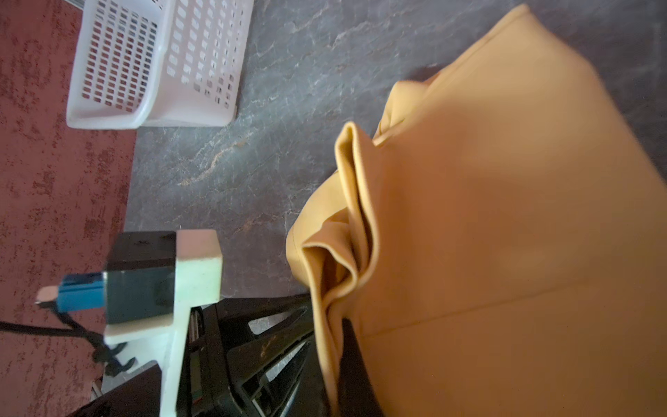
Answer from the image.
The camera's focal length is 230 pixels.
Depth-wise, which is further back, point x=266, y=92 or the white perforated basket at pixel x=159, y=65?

Point x=266, y=92.

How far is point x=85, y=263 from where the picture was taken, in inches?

19.1 in.

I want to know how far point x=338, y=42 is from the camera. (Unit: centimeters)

22.8 cm.

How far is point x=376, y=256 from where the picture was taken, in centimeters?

9.1 cm.

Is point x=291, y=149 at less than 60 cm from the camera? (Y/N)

Y.

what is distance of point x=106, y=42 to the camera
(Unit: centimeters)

39.7 cm.

